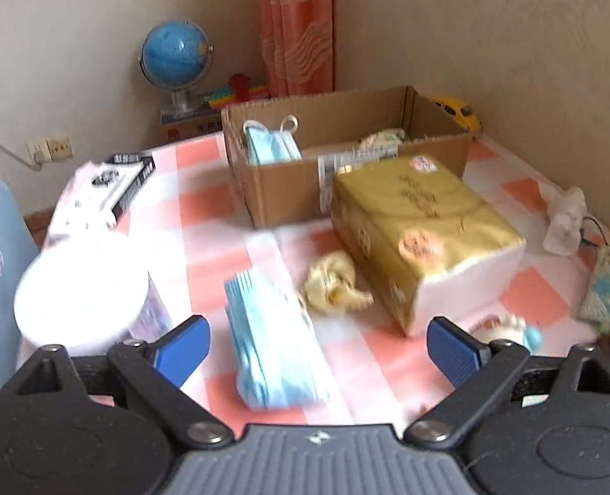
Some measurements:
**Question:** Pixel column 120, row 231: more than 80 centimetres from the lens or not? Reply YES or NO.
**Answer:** NO

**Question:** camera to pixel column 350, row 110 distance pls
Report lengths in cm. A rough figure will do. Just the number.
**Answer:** 42

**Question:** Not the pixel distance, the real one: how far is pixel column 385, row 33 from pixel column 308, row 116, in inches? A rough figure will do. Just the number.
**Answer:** 15

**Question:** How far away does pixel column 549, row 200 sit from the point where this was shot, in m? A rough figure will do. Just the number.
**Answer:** 0.32

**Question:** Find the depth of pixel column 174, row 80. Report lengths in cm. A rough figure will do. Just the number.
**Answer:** 97

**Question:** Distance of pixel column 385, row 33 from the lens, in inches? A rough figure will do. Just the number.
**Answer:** 25

